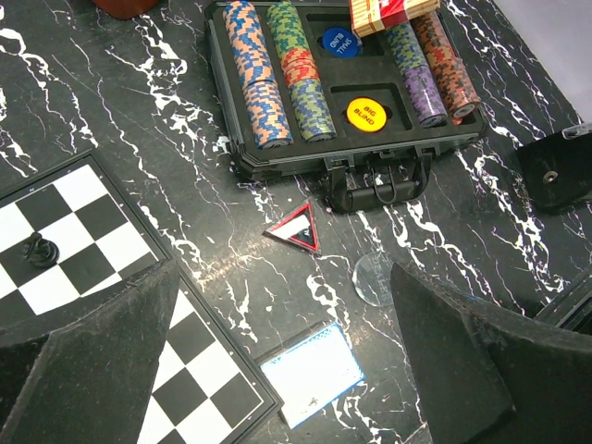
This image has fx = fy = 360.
Input: Looking at the gripper, is the black case at (371, 74) off to its left or its right? Tell me briefly.
Output: Hmm, right.
Input: teleop check: sideways distance from claw to the black-and-red triangular spade marker? Tell me briefly.
Output: 0.7 cm to the right, approximately.
Input: How far are the pincers' tips from the black pawn? Tell me briefly.
Output: Something like 26.1 cm.
Input: Tell me whether the jaws would still fall short of the black-and-red triangular spade marker once pushed 10 cm along their axis.
Output: Yep.
Input: The black case at (371, 74) — how far ahead of the fingertips along the approach axis? Tell me briefly.
Output: 34.3 cm forward.
